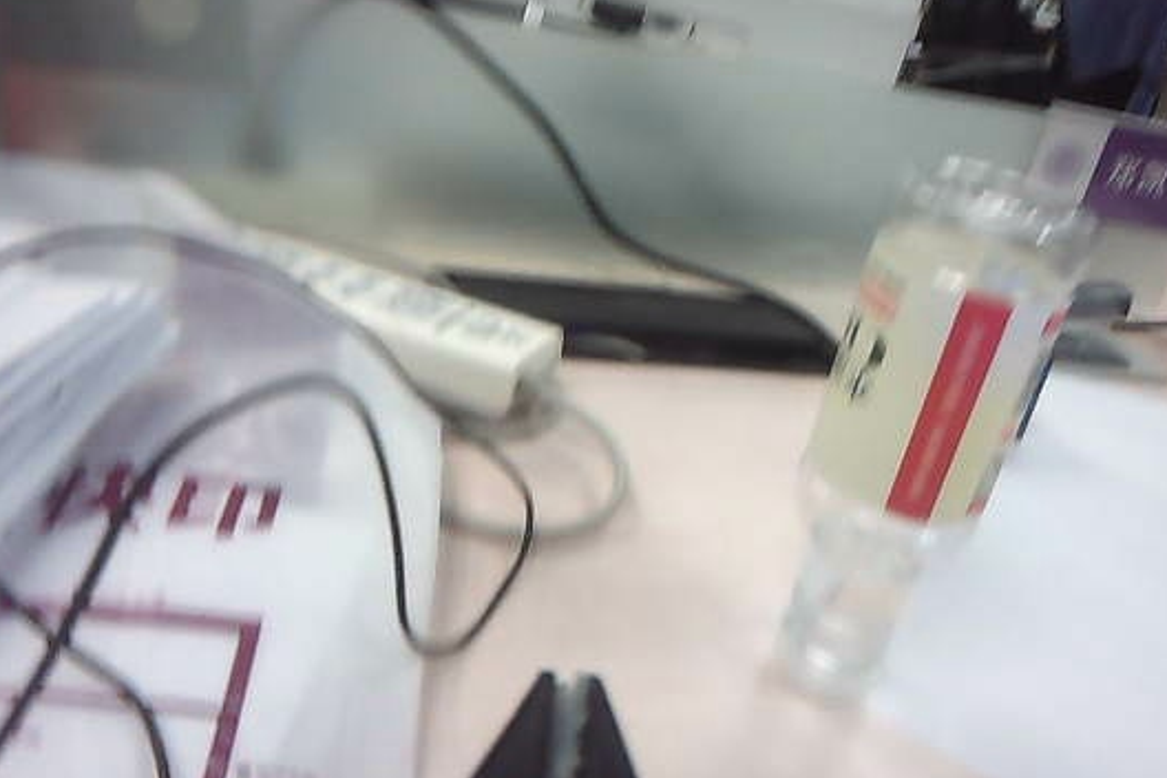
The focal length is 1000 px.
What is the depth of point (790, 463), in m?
0.52
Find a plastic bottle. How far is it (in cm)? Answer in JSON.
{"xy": [969, 277], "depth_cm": 29.7}
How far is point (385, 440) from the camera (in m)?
0.40
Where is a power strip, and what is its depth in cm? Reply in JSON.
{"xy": [467, 352], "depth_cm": 46.6}
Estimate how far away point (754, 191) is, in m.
0.73
